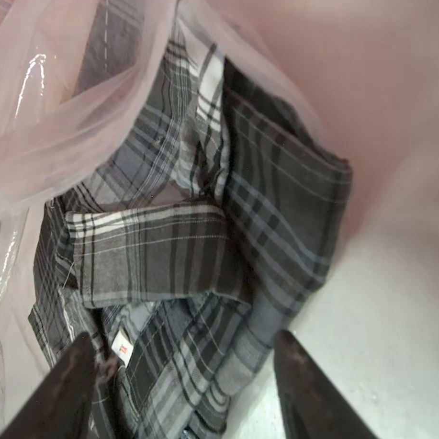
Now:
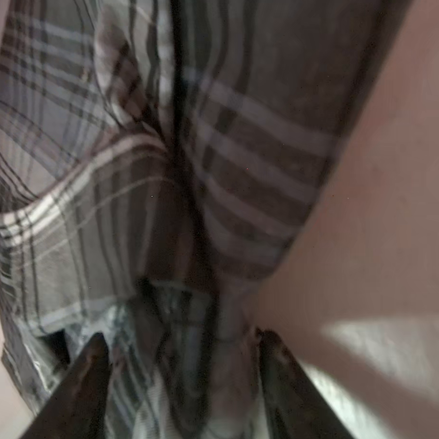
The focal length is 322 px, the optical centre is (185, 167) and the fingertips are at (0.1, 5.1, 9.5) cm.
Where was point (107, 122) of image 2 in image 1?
[177, 182]
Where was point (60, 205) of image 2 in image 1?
[126, 222]
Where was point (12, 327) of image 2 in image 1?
[50, 295]
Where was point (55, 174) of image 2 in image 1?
[121, 198]
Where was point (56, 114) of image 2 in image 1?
[131, 158]
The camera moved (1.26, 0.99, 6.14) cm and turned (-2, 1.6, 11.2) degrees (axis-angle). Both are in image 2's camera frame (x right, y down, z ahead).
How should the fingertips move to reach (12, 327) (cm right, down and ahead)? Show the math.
Match in image 1: (50, 295)
Lens distortion: small
Without the rotation = (50, 295) rotated by (2, -1.6, -11.2) degrees = (68, 308)
Parallax in x = 68 - 12 = 56 px
Pixels from centre = 68 - 185 = -117 px
Depth = (focal length · move right - pixels from centre · move ahead) / parallax = (322 · 1.26 - (-117) · 6.14) / 56 = (405.72 - (-718.38)) / 56 = 1124.1 / 56 = 20.1 cm
Right of the camera ≈ -10.8 cm
Down from the camera ≈ 9.3 cm
Offset = (right, down, depth) - fingertips = (-10.8, 9.3, 20.1) - (0.1, 5.1, 9.5) = (-10.9, 4.2, 10.6) cm
Is that point where the fingertips would close? no
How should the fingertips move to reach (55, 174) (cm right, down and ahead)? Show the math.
Match in image 1: (121, 198)
Lens distortion: small
Without the rotation = (121, 198) rotated by (2, -1.6, -11.2) degrees = (118, 200)
Parallax in x = 118 - 55 = 63 px
Pixels from centre = 118 - 185 = -67 px
Depth = (focal length · move right - pixels from centre · move ahead) / parallax = (322 · 1.26 - (-67) · 6.14) / 63 = (405.72 - (-411.38)) / 63 = 817.1 / 63 = 13.0 cm
Right of the camera = (x - centre x) · depth / focal length = (55 - 185) · 13.0 / 322 = -5.2 cm
Down from the camera = (y - centre y) · depth / focal length = (174 - 167) · 13.0 / 322 = 0.3 cm
Offset = (right, down, depth) - fingertips = (-5.2, 0.3, 13.0) - (0.1, 5.1, 9.5) = (-5.3, -4.8, 3.5) cm
Is that point where the fingertips would close? no
